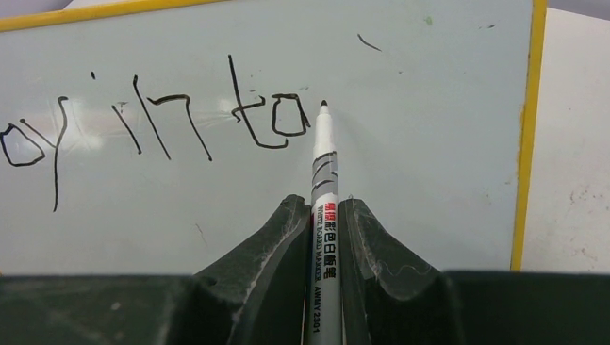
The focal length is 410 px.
Pixel column 112, row 84 is how far from the camera?

21.6 cm

The white marker located at column 323, row 213 is how far from the camera?

13.2 cm

Pixel column 480, row 200 is how far from the camera?

21.3 cm

Pixel column 387, row 150 is how far from the camera?

20.7 cm

Pixel column 219, row 169 is how far from the camera?

23.0 cm

Pixel column 370, row 254 is how far from the camera?

8.7 cm

